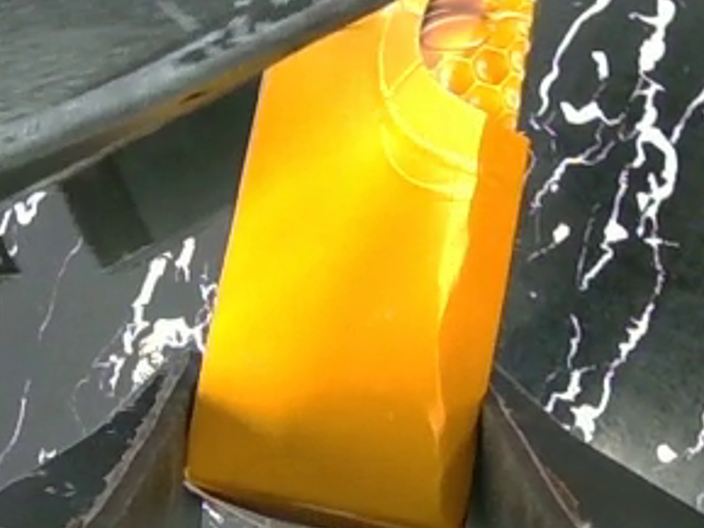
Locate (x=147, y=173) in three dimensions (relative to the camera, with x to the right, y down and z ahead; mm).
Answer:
(-42, -19, 195)

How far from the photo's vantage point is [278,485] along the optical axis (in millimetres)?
120

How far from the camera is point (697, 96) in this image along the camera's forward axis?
352mm

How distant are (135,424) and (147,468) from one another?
0.013 m

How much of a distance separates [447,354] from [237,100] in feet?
0.297

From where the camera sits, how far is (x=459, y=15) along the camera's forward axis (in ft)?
0.434

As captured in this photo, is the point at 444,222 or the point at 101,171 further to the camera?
the point at 101,171

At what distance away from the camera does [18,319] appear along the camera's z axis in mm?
523

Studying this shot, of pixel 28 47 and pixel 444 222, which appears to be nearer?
pixel 28 47

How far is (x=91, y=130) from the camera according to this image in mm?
93

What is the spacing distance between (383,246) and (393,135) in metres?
0.015

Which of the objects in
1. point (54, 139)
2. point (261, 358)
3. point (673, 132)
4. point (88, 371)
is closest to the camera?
point (54, 139)

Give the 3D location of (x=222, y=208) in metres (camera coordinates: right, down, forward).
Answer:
(-0.026, -0.012, 0.195)

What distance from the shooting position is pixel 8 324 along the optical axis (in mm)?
526

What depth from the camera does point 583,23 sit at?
1.246 ft

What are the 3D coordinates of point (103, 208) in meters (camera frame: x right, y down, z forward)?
(-0.052, -0.012, 0.199)

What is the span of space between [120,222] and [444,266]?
9.7 cm

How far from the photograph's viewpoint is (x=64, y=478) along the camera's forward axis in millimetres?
95

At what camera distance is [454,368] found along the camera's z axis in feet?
0.399

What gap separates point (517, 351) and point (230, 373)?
262 millimetres

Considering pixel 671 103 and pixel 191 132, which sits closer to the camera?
pixel 191 132

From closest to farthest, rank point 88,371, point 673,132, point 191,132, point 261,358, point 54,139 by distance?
point 54,139
point 261,358
point 191,132
point 673,132
point 88,371

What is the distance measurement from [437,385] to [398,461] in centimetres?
1.1
